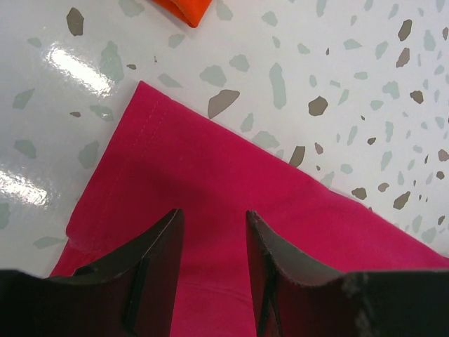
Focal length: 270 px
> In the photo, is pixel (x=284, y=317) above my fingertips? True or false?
false
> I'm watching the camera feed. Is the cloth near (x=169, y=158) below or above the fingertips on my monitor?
above
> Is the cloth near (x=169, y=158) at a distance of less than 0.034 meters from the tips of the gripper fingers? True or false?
false
